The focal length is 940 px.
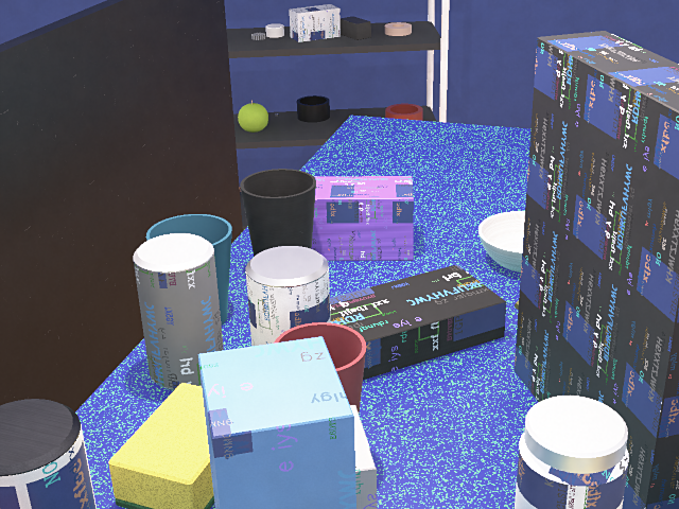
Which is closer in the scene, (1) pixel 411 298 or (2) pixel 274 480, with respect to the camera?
(2) pixel 274 480

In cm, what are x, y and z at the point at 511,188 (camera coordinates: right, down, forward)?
(21.6, -8.3, 117.4)

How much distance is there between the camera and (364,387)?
0.801m

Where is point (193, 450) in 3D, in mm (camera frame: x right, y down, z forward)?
(-104, 139, 668)

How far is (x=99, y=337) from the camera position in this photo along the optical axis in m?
1.197

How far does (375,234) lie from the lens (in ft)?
3.260

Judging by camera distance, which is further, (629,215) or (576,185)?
(576,185)

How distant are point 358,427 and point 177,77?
2.739 ft

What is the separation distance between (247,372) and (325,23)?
2.058m

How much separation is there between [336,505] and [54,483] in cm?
19.8

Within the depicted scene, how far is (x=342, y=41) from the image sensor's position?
2415 mm

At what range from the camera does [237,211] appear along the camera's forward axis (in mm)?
1579

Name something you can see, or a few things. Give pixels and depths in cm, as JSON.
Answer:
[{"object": "cup", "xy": [279, 212], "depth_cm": 90.3}, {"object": "box", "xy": [420, 317], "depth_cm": 82.6}, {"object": "can", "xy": [177, 305], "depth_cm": 76.0}]

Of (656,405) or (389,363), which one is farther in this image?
(389,363)

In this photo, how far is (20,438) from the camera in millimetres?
573

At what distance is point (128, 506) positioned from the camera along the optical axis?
2.204 ft

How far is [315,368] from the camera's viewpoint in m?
0.481

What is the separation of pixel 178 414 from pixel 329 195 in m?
0.350
